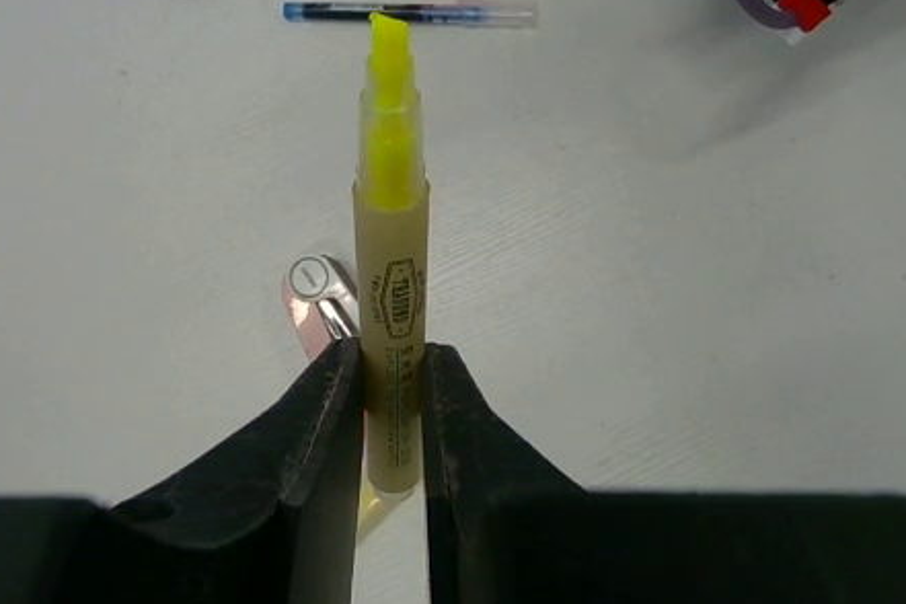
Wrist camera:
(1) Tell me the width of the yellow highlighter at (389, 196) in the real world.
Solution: 0.010 metres.
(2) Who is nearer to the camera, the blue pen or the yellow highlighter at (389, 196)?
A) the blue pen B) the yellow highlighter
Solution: B
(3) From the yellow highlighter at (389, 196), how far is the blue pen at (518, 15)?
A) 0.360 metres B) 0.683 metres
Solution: A
